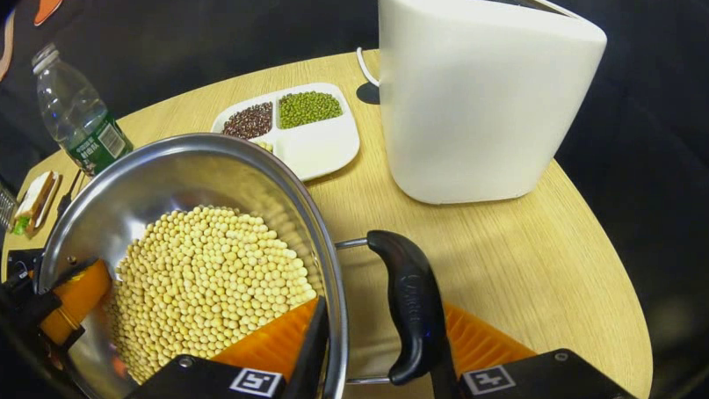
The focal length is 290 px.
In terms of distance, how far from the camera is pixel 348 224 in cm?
21.6

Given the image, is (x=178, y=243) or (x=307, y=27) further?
(x=307, y=27)

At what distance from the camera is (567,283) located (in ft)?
0.504

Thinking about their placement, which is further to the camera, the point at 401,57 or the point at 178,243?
the point at 178,243

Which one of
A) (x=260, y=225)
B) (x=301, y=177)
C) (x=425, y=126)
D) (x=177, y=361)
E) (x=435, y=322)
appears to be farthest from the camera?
(x=301, y=177)

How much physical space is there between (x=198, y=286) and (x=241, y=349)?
0.114m

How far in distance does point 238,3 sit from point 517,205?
54.9 centimetres

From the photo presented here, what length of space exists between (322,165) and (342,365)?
18.9cm

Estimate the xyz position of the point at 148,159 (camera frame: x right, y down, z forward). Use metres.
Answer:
(-0.167, -0.033, 0.182)

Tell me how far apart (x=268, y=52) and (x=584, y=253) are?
0.586m

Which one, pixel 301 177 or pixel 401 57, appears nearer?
pixel 401 57

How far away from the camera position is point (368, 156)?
26.0cm

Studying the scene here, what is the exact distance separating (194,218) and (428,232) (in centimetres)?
18.9

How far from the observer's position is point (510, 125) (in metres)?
0.134

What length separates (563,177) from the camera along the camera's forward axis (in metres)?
0.210

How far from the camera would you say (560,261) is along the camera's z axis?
0.542 feet

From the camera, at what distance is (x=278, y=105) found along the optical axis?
314 mm

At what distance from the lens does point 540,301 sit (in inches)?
5.93

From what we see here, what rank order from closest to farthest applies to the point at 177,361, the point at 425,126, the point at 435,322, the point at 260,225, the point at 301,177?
the point at 177,361
the point at 435,322
the point at 425,126
the point at 260,225
the point at 301,177

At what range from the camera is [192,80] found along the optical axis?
45.9cm

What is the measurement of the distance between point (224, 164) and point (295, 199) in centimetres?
7.4

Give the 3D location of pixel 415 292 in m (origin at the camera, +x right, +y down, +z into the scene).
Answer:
(0.027, 0.048, 0.119)

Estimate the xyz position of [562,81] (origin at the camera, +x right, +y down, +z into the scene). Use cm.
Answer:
(10.7, -6.8, 10.3)
